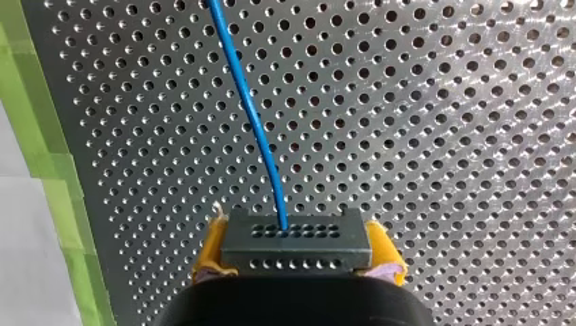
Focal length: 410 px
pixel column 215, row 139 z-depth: 365 mm
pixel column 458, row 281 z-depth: 393 mm
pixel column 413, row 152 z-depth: 344 mm
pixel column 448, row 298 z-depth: 404 mm
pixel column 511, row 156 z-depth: 336 mm
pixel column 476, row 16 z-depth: 295 mm
